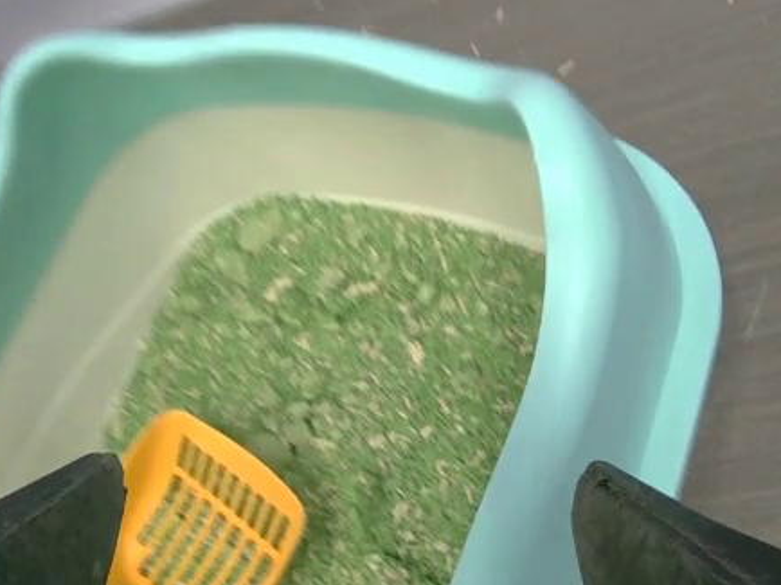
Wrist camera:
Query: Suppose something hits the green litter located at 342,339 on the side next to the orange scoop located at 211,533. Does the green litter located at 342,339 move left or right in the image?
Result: Right
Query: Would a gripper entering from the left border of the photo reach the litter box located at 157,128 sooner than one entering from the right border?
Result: Yes
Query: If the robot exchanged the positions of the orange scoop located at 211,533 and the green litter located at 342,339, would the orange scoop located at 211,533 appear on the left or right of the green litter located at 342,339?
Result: Right
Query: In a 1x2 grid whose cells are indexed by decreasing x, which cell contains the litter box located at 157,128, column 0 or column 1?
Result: Column 1
